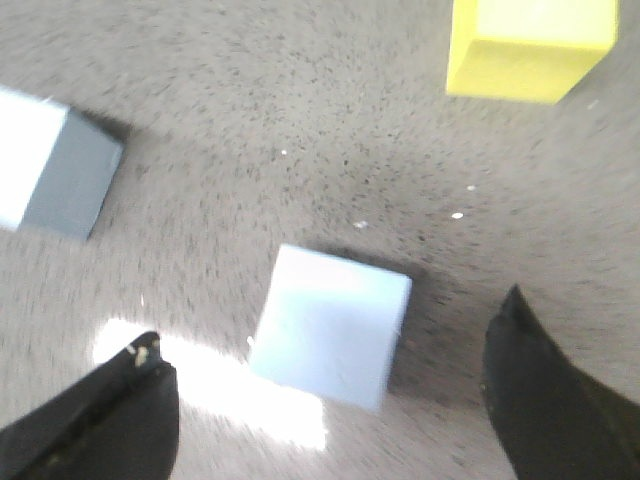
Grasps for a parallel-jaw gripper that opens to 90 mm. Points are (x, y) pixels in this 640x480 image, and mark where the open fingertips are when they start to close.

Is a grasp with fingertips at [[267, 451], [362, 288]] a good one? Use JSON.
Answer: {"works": false, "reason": "finger_hits_object"}

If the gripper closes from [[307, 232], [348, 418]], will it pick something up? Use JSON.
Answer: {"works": true}

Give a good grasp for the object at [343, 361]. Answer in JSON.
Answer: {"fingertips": [[250, 300], [410, 345]]}

